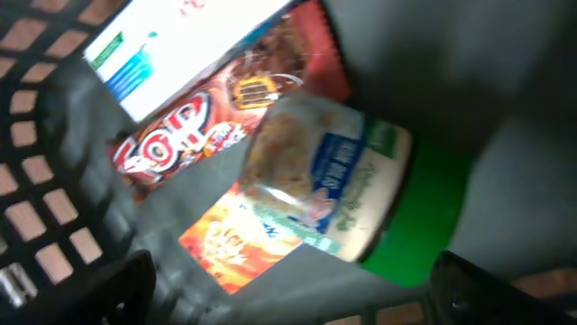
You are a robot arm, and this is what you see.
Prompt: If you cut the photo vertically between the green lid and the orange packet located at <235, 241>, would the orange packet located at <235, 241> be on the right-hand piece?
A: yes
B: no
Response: B

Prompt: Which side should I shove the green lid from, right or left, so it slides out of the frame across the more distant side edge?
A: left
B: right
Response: B

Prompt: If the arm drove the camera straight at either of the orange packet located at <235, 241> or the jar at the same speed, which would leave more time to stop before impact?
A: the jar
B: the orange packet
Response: B

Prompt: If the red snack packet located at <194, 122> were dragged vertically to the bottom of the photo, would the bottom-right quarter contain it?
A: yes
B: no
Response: B

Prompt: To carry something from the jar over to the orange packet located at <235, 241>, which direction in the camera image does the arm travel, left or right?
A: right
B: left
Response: B

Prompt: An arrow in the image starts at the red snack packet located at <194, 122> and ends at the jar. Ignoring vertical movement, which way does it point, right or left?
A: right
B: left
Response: A

